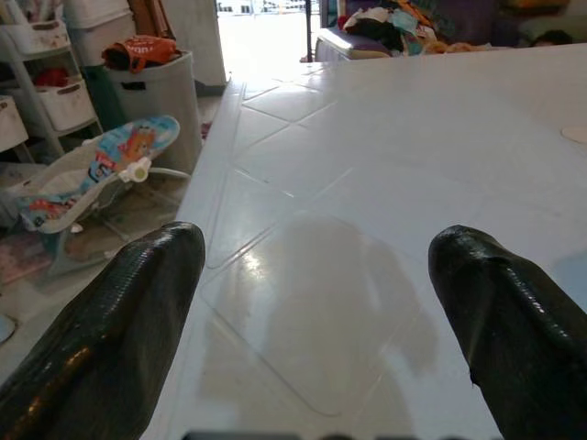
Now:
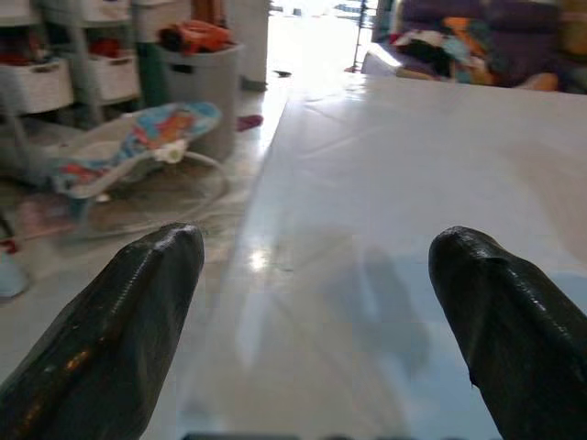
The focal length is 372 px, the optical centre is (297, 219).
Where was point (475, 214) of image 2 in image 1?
[405, 180]
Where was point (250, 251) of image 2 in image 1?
hidden
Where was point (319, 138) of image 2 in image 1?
[256, 134]
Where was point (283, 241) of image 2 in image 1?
[217, 239]
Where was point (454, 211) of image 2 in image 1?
[384, 181]
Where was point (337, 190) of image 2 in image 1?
[272, 180]
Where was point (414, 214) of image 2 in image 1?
[345, 191]
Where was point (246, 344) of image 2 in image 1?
hidden
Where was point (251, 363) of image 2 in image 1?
[184, 357]
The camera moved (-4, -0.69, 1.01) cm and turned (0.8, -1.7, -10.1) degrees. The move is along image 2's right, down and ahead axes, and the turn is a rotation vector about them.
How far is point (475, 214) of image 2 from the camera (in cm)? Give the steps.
Match in image 1: (405, 180)
Lens distortion: small
Corrected for the turn = (405, 180) rotated by (-0.8, 1.7, 10.1) degrees = (422, 206)
Disparity in x = 422 - 475 = -53 px
Pixels from centre = 422 - 297 = 125 px
Depth = (focal length × move right - pixels from centre × move ahead) / disparity = (372 × (-4) - 125 × 1.01) / (-53) = (-1488 - 126.25) / (-53) = -1614.25 / (-53) = 30.5 cm
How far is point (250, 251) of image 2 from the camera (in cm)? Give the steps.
Match in image 1: hidden, so can't triangulate
Estimated depth ≈ 23.6 cm
